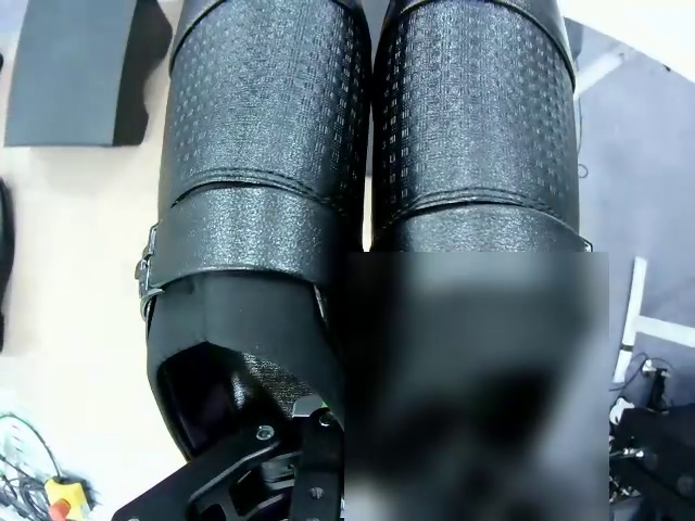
Operator: So how far away from us is the spot at pixel <302, 59> in this picture? Answer in a sentence.
Robot: It's roughly 4.4 inches from the lens.
Operator: Report the point-to-point distance between the spot at pixel <48, 245> and the spot at pixel <528, 169>. Tell me briefly.
Robot: roughly 21.7 inches
Operator: Estimate the camera's range to the spot at pixel <528, 169>. Tell me briefly.
Robot: Close to 4.0 inches.
Operator: distance camera the spot at pixel <115, 255>
Answer in a sentence.
Robot: It's about 16.4 inches away.
